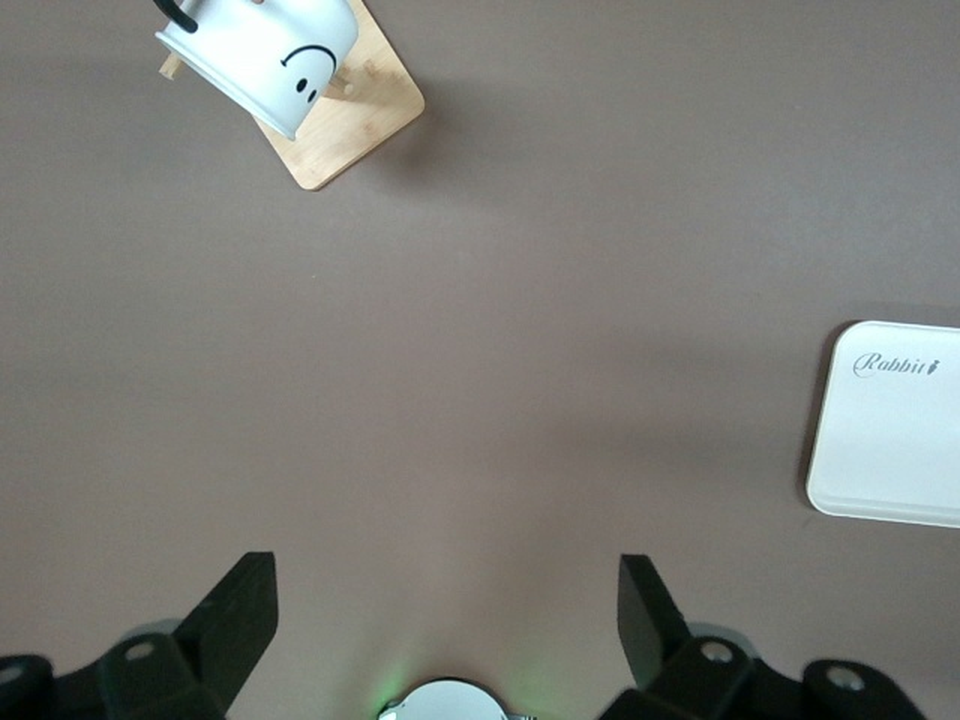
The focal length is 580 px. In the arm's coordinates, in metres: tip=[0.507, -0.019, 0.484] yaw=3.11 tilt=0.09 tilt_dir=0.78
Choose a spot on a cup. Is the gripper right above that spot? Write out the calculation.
Cup: pixel (272, 53)
Going straight down, the gripper lands at: (503, 353)
Offset right in the image ≈ -0.122 m
Offset up in the image ≈ 0.217 m
Image right, in the arm's axes = (cos(yaw), sin(yaw)) = (cos(3.11), sin(3.11)) = (-1.000, 0.032)
Image up, in the arm's axes = (-sin(yaw), cos(yaw)) = (-0.032, -1.000)
Move = offset right · image right + offset up · image up = -0.122 · (-1.000, 0.032) + 0.217 · (-0.032, -1.000) = (0.115, -0.221) m
Target = tip + move = (0.507, -0.019) + (0.115, -0.221) = (0.622, -0.240) m
Length of the move = √(0.115² + (-0.221)²) = 0.249 m
Lined up (within 0.02 m)? 0.249 ≥ 0.02, so no
